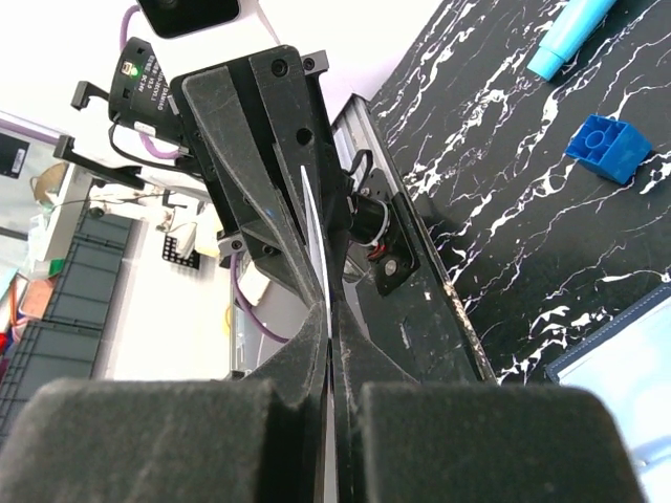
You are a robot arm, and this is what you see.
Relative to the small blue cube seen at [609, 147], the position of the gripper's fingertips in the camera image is lower.
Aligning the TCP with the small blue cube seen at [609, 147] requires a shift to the right.
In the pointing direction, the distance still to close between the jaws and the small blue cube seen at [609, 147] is 0.158 meters.
